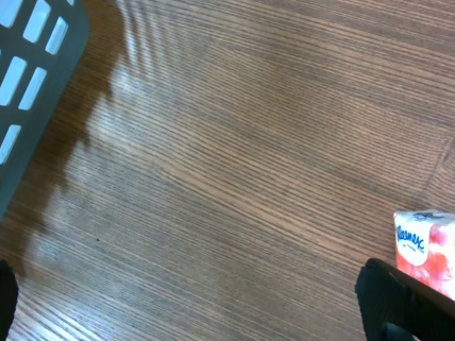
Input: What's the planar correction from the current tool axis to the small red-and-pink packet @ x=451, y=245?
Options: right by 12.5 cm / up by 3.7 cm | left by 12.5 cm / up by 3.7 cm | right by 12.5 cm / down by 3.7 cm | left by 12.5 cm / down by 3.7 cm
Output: right by 12.5 cm / down by 3.7 cm
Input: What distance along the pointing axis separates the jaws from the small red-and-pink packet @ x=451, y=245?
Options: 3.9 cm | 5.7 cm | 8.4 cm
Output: 5.7 cm
